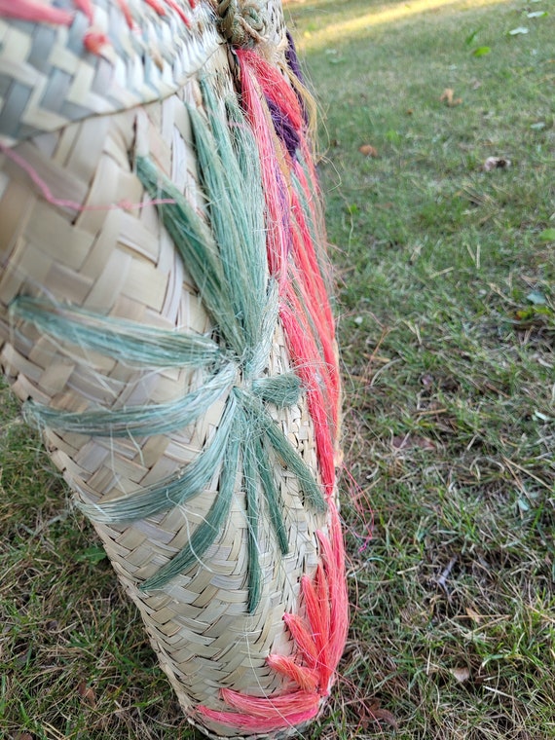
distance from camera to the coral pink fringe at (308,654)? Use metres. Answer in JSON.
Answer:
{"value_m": 0.417}
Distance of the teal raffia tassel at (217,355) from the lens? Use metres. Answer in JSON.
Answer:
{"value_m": 0.313}
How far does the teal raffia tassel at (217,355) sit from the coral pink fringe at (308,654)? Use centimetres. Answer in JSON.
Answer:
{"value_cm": 19.8}
